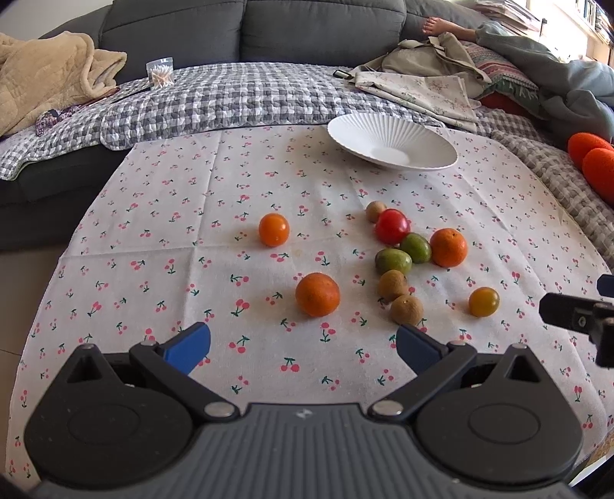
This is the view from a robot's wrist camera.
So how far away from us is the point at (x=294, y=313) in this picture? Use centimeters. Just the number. 23.8
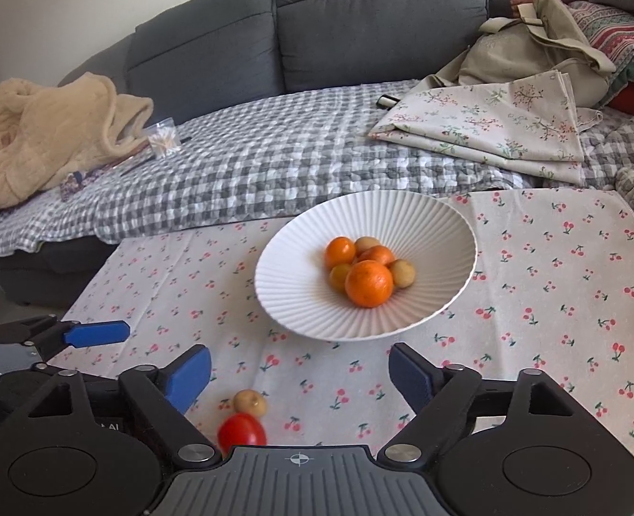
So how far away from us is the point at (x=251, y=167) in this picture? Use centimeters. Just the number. 52.1
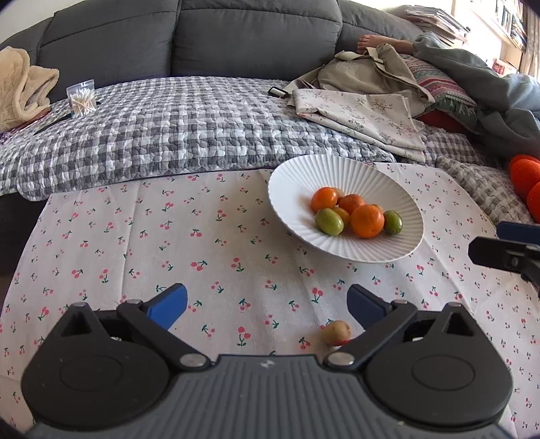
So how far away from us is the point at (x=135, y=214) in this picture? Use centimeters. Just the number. 30.8
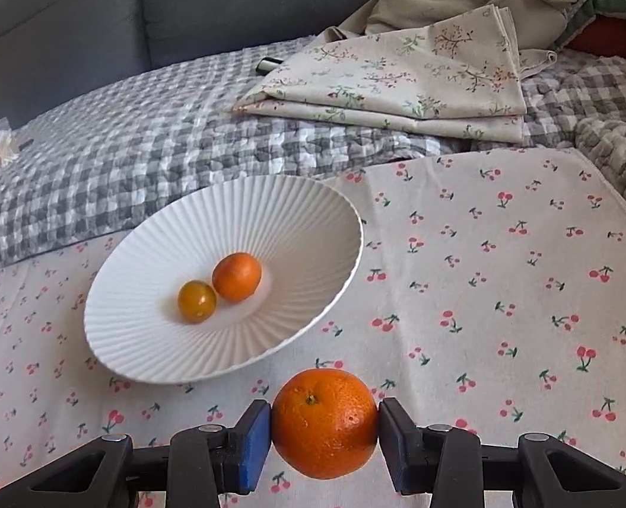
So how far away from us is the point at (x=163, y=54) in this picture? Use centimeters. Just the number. 84.4
